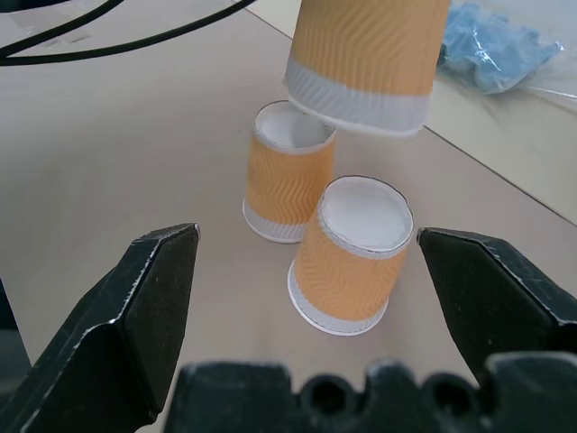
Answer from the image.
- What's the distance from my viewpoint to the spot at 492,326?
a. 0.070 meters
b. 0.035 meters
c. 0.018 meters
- a. 0.070 meters
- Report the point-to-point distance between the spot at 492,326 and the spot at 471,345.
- 0.009 meters
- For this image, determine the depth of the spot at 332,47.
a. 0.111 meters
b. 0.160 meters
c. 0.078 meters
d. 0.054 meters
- b. 0.160 meters
